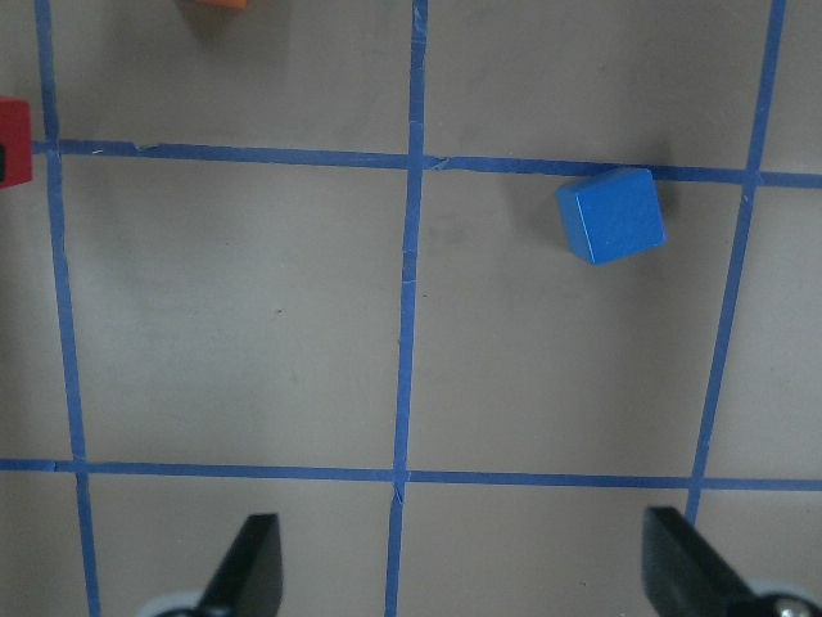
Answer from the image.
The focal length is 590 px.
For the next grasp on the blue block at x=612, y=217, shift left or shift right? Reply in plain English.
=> Aligning the TCP with the blue block at x=612, y=217 requires a shift to the right.
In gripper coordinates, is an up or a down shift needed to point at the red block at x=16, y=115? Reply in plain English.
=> In gripper coordinates, pointing straight at the red block at x=16, y=115 requires the gripper to move up.
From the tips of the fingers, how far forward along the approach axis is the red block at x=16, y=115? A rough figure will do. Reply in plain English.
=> Projected onto the approach axis, the distance from the fingertips to the red block at x=16, y=115 comes to 19cm.
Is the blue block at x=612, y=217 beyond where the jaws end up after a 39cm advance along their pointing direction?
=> No.
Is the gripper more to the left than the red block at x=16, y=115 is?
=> No.
